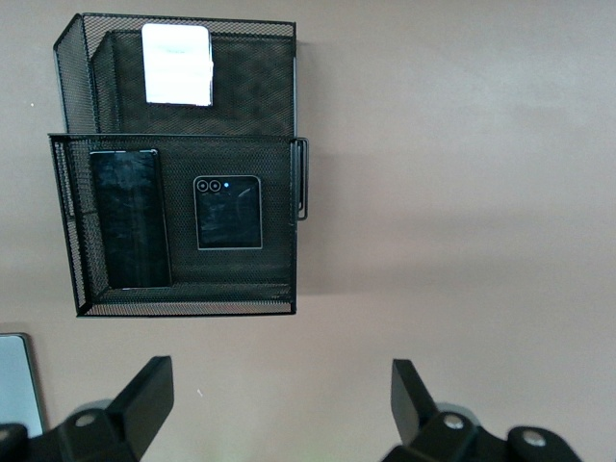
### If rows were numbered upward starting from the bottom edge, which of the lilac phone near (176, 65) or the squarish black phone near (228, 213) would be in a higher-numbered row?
The lilac phone

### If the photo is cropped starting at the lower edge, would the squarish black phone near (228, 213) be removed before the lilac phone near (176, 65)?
Yes

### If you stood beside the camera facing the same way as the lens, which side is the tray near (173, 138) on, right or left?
Left

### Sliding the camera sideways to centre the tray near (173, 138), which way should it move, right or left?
Left

